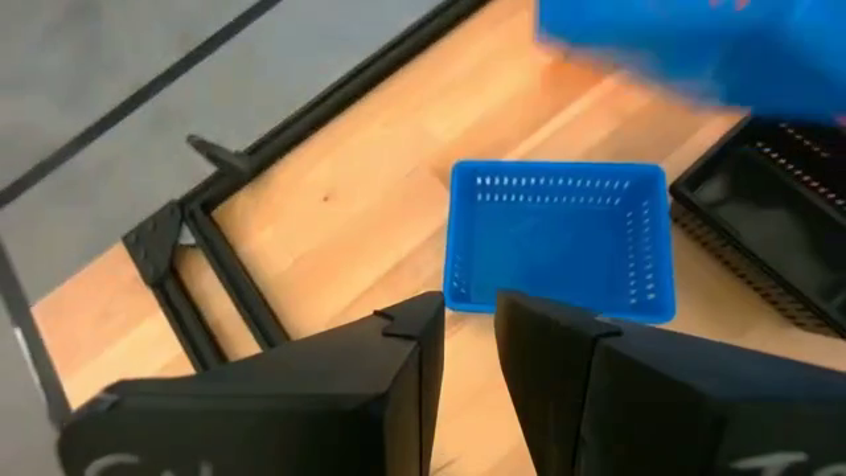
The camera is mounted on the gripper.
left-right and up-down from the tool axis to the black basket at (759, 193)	Right: 27.1 centimeters, down: 2.9 centimeters.
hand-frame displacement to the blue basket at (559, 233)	Right: 10.3 centimeters, down: 6.3 centimeters, forward: 25.2 centimeters.
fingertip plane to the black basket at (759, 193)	25.6 centimeters.
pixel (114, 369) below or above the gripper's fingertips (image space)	Below.
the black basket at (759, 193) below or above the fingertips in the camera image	Above.
